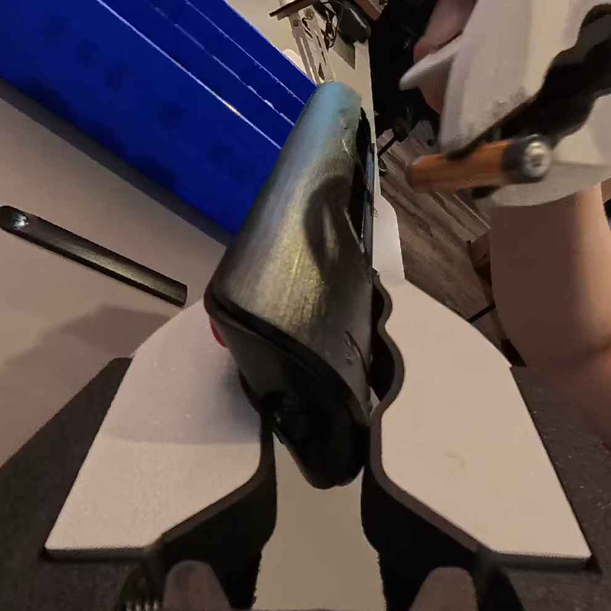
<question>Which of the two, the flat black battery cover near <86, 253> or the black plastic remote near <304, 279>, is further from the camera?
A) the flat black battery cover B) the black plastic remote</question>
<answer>A) the flat black battery cover</answer>
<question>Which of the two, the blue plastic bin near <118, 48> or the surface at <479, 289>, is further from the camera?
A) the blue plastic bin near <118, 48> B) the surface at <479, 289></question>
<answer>B) the surface at <479, 289></answer>
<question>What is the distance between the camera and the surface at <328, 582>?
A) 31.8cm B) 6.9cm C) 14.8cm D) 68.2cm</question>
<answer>A) 31.8cm</answer>
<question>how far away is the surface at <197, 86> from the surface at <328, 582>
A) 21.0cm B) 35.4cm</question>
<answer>B) 35.4cm</answer>
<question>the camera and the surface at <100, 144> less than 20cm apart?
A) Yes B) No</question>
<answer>B) No</answer>
